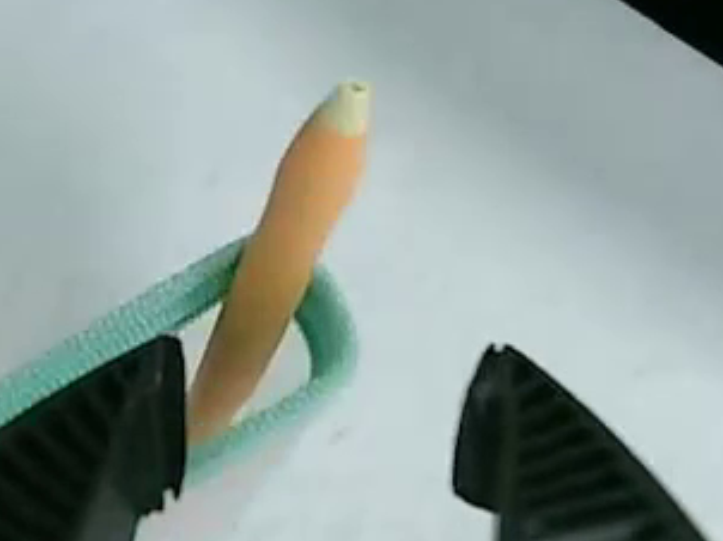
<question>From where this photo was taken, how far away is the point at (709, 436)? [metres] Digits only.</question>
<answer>0.40</answer>
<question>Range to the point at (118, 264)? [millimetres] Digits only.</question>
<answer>392</answer>
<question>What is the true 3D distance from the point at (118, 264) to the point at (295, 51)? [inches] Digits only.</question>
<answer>5</answer>
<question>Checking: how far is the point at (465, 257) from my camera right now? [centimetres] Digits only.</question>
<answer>42</answer>
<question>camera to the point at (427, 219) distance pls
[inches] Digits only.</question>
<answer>17</answer>
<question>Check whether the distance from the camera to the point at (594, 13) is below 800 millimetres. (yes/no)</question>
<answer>yes</answer>
